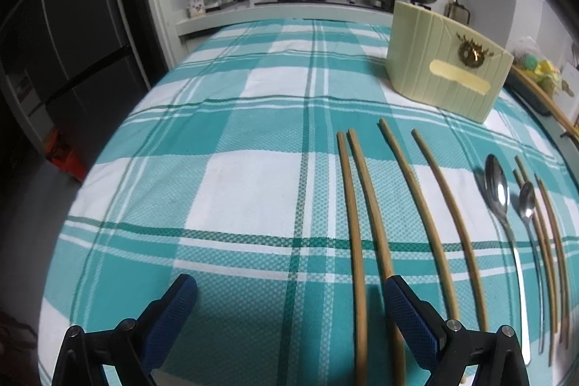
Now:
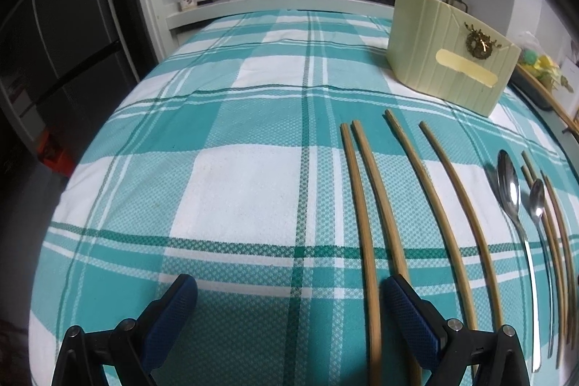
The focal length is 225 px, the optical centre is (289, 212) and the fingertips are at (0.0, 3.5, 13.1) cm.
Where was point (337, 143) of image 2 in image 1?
[333, 150]
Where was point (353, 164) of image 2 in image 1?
[347, 168]
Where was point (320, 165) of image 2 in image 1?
[318, 169]
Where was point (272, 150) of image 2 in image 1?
[275, 155]
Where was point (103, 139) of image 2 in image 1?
[119, 141]
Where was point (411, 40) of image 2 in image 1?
[406, 51]
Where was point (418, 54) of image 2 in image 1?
[412, 65]
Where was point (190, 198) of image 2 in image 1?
[203, 195]
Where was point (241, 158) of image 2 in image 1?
[248, 162]
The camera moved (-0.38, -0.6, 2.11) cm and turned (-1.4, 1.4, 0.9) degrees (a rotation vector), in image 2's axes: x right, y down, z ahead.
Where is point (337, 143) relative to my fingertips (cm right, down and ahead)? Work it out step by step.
Match in image 1: (333, 150)
Lens distortion: small
Without the rotation = (333, 150) rotated by (1.4, -1.4, -0.9) degrees = (327, 144)
Shift in x = 327 − 337 = -10 px
Pixels from centre = 327 − 289 = 38 px
Depth = (focal length × move right − pixels from centre × move ahead) ÷ shift = (225 × (-0.38) − 38 × 2.11) ÷ (-10) = (-85.5 − 80.18) ÷ (-10) = -165.68 ÷ (-10) = 16.6 cm
Right of the camera ≈ 3.7 cm
Down from the camera ≈ -5.4 cm
From the fingertips = (right, down, depth) − fingertips = (3.7, -5.4, 16.6) − (0.0, 3.5, 13.1) = (3.7, -8.9, 3.5) cm
Would closing now pinch that exact spot? no
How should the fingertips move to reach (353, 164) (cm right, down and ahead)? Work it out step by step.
Match in image 1: (347, 168)
Lens distortion: too large to triangulate
Depth by eye ≈ 14.6 cm
Right of the camera ≈ 4.4 cm
Down from the camera ≈ -3.2 cm
From the fingertips = (right, down, depth) − fingertips = (4.4, -3.2, 14.6) − (0.0, 3.5, 13.1) = (4.4, -6.7, 1.5) cm
Would closing now pinch that exact spot? no
